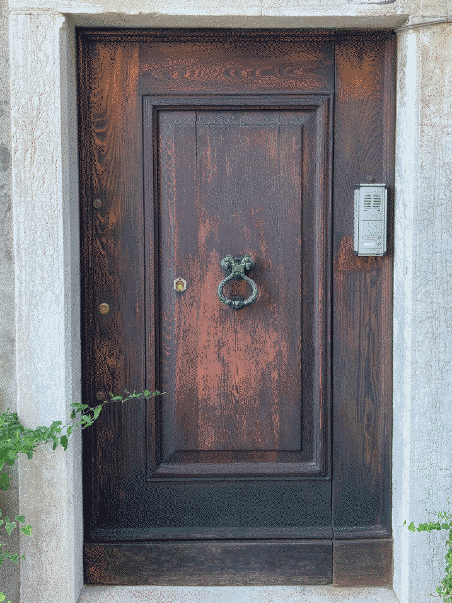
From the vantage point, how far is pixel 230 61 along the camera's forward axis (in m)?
2.54

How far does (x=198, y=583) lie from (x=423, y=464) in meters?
1.11

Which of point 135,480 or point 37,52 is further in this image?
point 135,480

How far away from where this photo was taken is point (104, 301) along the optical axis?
2.69 m

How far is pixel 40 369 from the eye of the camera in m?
2.49

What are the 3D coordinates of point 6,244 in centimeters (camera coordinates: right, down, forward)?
(-88, -23, 247)

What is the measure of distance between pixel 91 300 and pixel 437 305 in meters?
1.44

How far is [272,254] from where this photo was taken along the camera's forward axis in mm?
2676

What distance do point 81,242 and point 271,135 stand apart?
931mm

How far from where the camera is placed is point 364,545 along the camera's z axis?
278cm

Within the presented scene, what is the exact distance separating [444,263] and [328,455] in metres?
0.98

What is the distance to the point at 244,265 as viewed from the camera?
8.61ft

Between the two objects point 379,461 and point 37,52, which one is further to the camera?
point 379,461

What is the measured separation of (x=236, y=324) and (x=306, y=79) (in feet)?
3.57

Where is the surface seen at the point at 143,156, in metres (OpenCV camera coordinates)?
(-0.35, -0.61, 2.60)

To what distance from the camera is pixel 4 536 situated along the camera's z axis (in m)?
2.60

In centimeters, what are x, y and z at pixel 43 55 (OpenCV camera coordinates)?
(-70, -94, 232)

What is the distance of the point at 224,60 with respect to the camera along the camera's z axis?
254 centimetres

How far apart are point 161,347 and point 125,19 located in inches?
53.6

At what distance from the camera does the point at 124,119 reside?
2572 mm
